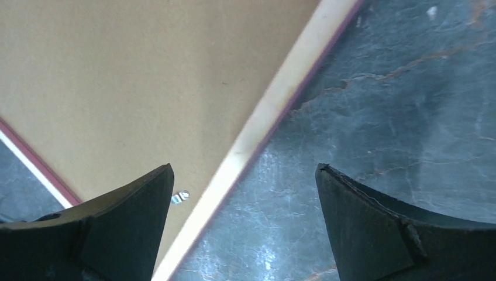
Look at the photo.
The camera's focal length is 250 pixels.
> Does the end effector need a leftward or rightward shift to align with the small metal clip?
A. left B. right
A.
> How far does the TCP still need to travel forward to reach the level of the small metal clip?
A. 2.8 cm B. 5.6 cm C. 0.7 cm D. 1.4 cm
A.
